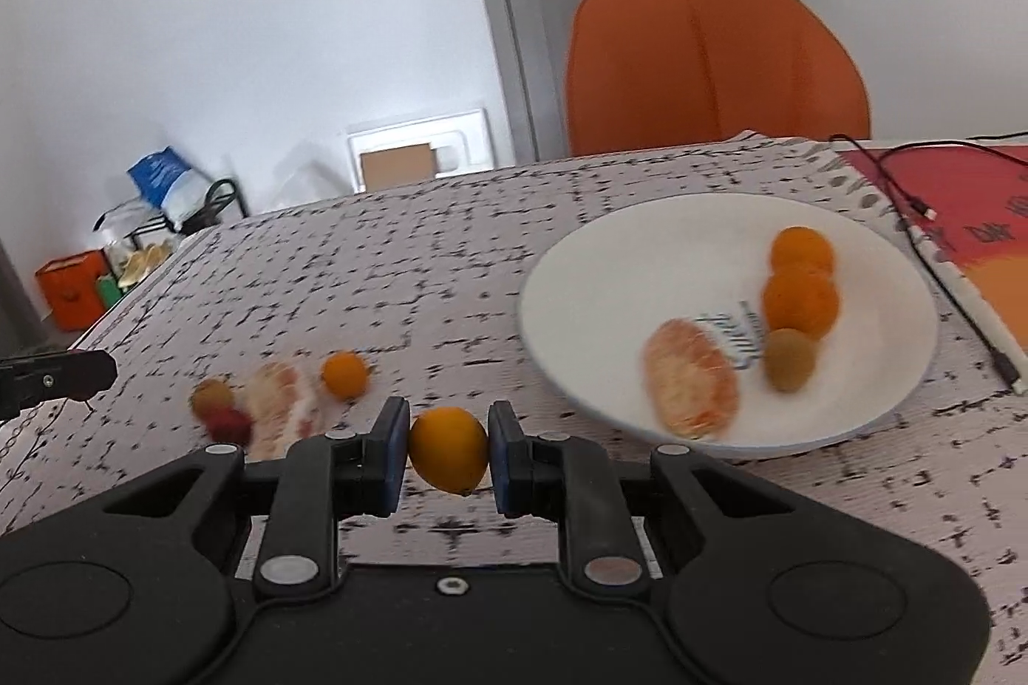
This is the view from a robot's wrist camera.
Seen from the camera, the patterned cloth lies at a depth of 15.0 inches.
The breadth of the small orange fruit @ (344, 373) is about 1.0 inches.
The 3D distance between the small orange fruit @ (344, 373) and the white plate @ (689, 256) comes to 8.1 inches.
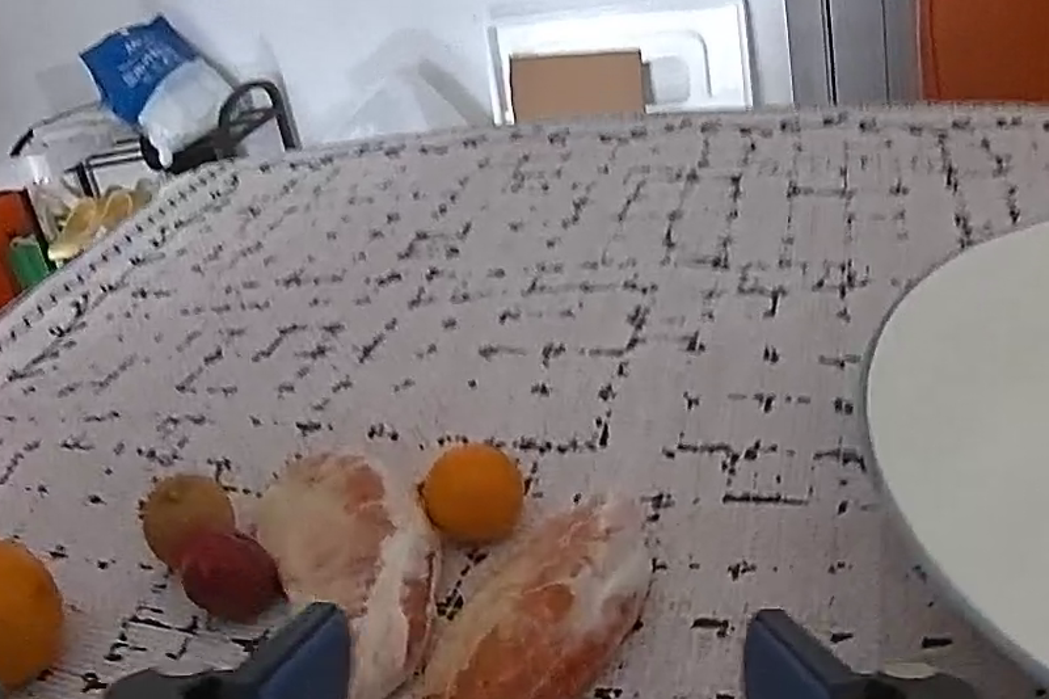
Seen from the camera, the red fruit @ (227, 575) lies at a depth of 9.0 inches.
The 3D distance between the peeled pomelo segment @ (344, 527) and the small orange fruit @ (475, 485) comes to 1.3 inches.
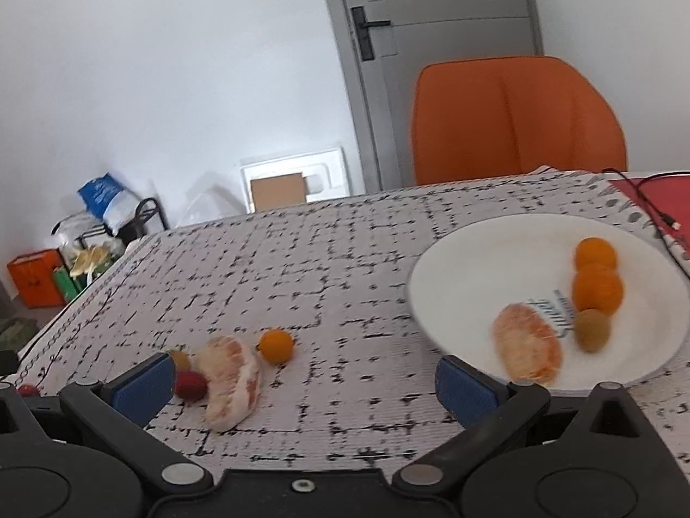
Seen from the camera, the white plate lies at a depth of 12.0 inches.
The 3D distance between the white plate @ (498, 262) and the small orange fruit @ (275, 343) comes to 7.4 inches.
